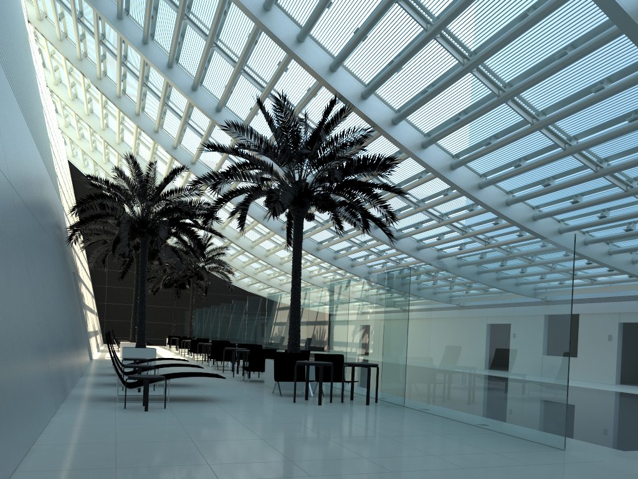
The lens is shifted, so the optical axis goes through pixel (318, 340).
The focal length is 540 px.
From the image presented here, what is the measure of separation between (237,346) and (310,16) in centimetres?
1113

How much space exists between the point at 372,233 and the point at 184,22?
889 cm

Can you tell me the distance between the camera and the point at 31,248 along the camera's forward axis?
860 centimetres

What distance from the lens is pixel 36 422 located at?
19.9ft

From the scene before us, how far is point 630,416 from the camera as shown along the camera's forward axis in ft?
35.4

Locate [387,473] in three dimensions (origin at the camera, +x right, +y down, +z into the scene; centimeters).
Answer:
(65, 125, 510)

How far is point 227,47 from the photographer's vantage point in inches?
589

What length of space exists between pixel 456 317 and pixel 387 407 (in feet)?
7.34

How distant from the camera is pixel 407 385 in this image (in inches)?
403

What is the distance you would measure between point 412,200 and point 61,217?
11.5m

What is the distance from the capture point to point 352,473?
5033mm

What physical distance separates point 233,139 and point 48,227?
310 inches

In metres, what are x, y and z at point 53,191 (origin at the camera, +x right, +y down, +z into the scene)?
(-8.06, -4.51, 16.48)

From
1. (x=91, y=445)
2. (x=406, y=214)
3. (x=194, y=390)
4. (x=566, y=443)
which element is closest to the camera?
(x=91, y=445)

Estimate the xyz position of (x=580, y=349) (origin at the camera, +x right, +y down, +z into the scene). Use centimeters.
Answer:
(1024, 35, 2123)

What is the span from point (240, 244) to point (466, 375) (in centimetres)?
2363

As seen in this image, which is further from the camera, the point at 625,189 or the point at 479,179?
the point at 479,179

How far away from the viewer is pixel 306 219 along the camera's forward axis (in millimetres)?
13633

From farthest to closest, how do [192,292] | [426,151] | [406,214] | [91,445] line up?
[192,292], [406,214], [426,151], [91,445]

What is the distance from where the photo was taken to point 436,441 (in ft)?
22.6

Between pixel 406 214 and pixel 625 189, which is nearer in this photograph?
pixel 625 189

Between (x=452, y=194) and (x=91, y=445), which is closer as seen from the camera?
(x=91, y=445)

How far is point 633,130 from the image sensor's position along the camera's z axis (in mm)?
10002
